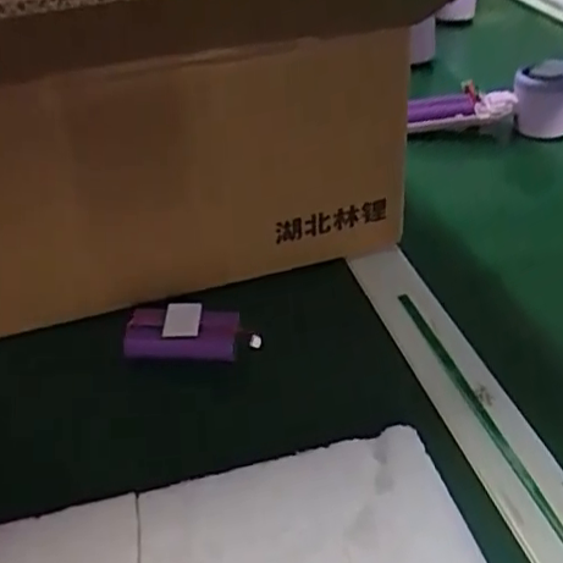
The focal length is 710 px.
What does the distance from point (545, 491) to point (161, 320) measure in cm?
23.4

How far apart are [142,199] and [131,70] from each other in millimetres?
84

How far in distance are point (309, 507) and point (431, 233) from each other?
0.232 metres

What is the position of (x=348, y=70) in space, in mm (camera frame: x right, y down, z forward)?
(37, -117, 394)

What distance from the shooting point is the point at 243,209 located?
468 mm

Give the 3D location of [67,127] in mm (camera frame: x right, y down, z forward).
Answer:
(-114, -82, 381)

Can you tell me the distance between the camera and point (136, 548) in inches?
12.50

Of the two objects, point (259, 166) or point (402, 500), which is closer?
point (402, 500)

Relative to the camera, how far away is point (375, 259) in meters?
0.505

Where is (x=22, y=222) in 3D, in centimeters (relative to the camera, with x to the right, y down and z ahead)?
(-17.2, -3.9, 47.7)

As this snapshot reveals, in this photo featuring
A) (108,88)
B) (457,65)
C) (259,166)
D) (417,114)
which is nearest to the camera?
(108,88)

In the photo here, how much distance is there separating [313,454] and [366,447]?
0.089ft

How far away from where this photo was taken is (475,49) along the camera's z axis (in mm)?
1036

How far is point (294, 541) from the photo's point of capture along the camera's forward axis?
31.8cm

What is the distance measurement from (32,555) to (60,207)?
21.8cm

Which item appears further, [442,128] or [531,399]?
[442,128]

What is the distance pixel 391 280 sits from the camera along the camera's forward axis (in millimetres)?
487

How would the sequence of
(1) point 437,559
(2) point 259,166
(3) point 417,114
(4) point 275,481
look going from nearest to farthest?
(1) point 437,559 → (4) point 275,481 → (2) point 259,166 → (3) point 417,114

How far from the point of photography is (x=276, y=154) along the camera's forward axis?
420mm

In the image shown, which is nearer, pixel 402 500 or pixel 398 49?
pixel 402 500

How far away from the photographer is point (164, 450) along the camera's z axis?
50.8 centimetres

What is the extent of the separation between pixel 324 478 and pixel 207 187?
0.191 metres

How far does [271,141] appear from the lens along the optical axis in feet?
1.323
